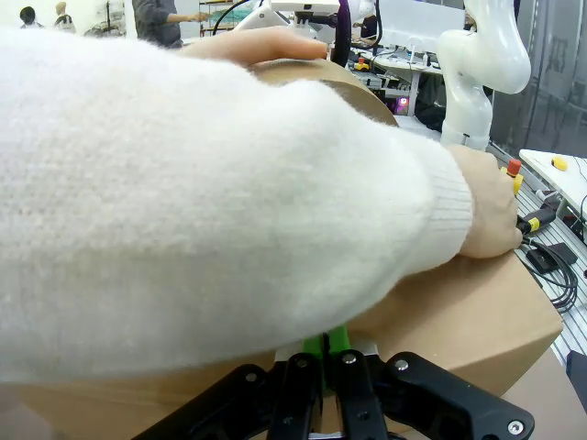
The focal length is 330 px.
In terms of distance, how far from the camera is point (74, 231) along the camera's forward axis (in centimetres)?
5.9

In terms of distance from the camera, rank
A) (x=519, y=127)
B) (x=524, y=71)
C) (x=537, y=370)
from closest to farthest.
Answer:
(x=537, y=370) → (x=524, y=71) → (x=519, y=127)

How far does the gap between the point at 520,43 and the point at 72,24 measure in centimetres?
469.2

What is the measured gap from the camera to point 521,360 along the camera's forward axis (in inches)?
6.54

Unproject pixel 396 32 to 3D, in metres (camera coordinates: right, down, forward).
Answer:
(0.706, -1.297, 1.914)

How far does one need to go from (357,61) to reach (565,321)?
2.238 metres

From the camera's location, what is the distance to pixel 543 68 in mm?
2343

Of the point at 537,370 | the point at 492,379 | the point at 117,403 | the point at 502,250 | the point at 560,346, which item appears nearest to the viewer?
the point at 117,403

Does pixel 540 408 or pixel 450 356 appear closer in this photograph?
pixel 450 356

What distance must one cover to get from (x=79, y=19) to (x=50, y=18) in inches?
16.52

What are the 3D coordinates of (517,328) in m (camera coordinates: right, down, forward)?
(0.135, 0.062, 0.160)

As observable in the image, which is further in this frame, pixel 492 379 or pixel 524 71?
pixel 524 71

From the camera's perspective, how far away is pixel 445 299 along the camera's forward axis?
17.9 cm

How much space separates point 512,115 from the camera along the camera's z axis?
2.889 metres

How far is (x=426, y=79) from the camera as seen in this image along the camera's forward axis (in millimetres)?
2146

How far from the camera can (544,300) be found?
0.177 metres

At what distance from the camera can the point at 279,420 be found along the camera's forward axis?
0.253ft

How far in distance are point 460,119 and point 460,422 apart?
69.1 centimetres

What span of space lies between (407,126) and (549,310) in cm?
198.4

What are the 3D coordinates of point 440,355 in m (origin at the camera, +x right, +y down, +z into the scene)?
(0.076, 0.067, 0.150)

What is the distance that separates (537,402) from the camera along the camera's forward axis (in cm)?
20.6

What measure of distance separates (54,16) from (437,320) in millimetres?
4913

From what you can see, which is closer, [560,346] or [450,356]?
[450,356]
